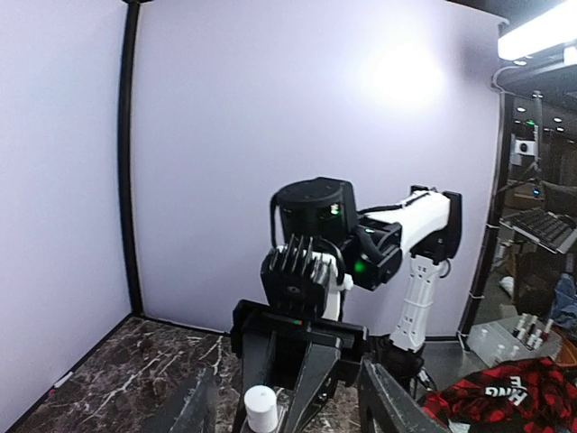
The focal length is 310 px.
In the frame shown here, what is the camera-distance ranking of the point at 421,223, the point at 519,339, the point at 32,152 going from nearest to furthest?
the point at 421,223 < the point at 32,152 < the point at 519,339

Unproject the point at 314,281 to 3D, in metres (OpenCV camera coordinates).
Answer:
(0.017, 0.032, 0.153)

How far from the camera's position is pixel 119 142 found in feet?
2.58

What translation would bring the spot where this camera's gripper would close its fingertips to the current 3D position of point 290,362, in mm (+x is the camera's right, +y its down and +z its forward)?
(4, 50, 115)

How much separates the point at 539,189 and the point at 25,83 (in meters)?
1.21

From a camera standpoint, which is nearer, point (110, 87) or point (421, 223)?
point (421, 223)

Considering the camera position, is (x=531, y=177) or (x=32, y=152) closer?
(x=32, y=152)

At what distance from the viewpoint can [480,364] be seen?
651mm

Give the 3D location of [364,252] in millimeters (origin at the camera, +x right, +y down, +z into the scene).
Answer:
(82, 34, 296)

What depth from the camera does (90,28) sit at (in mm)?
573

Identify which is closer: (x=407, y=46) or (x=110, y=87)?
(x=407, y=46)

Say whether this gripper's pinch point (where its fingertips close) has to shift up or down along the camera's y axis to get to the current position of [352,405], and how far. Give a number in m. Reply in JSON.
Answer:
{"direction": "down", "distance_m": 0.349}

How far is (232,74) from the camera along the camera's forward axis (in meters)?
0.71

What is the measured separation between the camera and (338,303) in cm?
26.8

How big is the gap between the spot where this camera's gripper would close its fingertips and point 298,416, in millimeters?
93

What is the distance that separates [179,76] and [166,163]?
0.24 metres

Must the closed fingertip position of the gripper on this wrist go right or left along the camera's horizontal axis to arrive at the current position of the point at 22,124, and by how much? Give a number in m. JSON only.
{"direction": "left", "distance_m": 0.523}

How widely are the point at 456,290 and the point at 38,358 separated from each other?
42.24 inches

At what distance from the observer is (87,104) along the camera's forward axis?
0.64 m

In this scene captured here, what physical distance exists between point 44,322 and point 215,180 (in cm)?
55.6

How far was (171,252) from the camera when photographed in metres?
0.86

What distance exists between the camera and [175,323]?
913 mm

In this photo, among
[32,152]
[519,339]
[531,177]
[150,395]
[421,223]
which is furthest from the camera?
[519,339]

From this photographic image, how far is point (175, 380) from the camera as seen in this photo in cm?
61.7

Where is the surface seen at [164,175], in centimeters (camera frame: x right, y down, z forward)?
(-32.2, -11.7, 81.0)

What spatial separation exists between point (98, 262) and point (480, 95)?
1085 millimetres

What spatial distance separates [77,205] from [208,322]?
0.51 m
